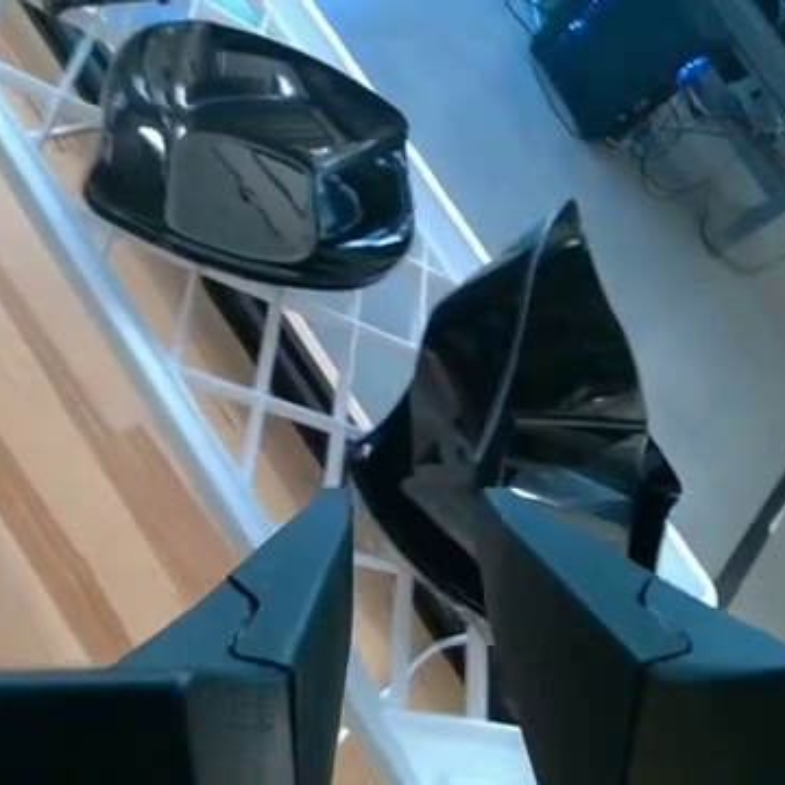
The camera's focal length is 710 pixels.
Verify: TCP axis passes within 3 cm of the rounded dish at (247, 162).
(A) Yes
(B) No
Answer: (B)
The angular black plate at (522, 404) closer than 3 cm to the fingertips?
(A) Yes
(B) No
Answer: (B)
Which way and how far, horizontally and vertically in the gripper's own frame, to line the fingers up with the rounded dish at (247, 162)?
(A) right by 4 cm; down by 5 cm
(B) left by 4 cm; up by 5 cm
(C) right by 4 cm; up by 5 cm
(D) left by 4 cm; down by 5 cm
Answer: (B)
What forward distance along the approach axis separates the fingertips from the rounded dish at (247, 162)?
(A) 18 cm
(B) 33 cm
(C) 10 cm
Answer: (C)
